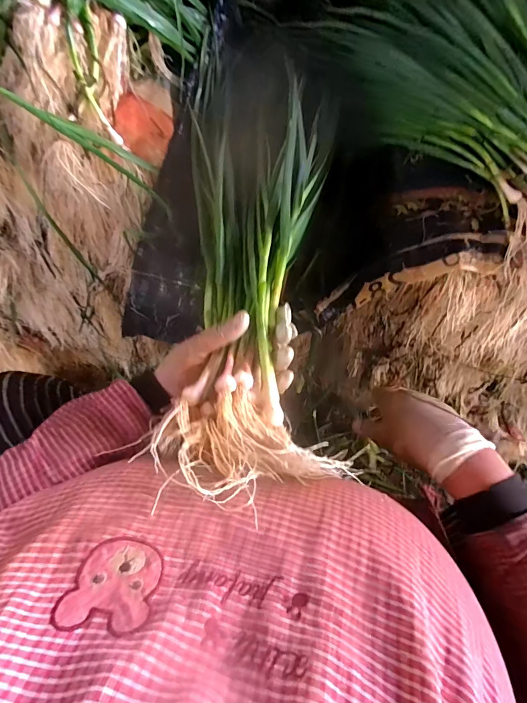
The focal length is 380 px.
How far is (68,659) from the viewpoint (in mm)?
180

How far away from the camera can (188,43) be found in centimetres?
51.6

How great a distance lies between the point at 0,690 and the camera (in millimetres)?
163

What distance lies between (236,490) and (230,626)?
8.2cm

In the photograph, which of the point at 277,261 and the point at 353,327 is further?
the point at 353,327

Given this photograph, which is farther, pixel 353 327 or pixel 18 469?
pixel 353 327

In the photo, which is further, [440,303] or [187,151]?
[187,151]

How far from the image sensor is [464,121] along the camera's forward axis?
0.452 metres

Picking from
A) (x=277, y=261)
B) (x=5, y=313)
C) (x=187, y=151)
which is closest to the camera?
(x=277, y=261)

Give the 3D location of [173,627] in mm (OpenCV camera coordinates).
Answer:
(-46, 140, 193)

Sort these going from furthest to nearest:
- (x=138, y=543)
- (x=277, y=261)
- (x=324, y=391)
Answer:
(x=324, y=391) → (x=277, y=261) → (x=138, y=543)

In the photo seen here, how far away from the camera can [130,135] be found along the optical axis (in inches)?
19.80

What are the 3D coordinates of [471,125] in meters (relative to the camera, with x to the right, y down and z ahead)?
(0.245, -0.266, 0.449)

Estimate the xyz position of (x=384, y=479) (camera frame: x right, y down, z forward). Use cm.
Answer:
(26.0, 27.6, 81.8)

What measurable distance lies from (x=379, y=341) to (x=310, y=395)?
0.870 ft

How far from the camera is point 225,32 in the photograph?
1.815 ft

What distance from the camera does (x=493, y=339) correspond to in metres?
0.484

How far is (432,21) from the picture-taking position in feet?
1.617

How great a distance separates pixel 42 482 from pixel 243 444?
15.5 cm

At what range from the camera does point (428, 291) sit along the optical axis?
18.34 inches

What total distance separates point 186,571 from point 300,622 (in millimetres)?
69

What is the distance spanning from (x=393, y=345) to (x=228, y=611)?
48.8 cm

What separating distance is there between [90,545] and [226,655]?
0.319ft
